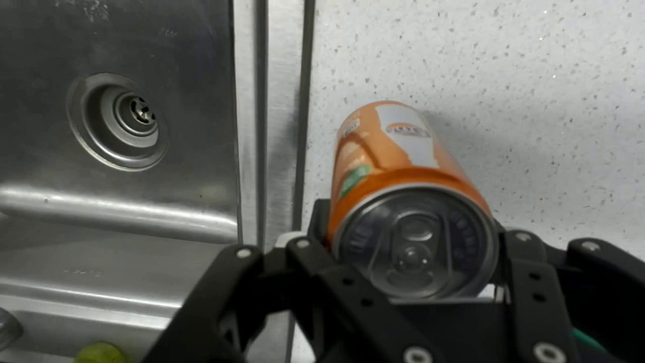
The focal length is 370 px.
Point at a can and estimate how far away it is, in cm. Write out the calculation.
Position in the image: (410, 231)
Edges: (331, 193), (488, 209)
Apparent size = √((488 − 331)² + (209 − 193)²) = 158 px
Physical size ≈ 5.6 cm
Depth = focal length × physical size / apparent size = 370 × 5.6 / 158 = 13.1 cm
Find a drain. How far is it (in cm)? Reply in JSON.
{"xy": [117, 122], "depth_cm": 40.0}
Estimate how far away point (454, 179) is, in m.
0.123
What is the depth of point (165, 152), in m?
0.400
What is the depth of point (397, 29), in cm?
22.3
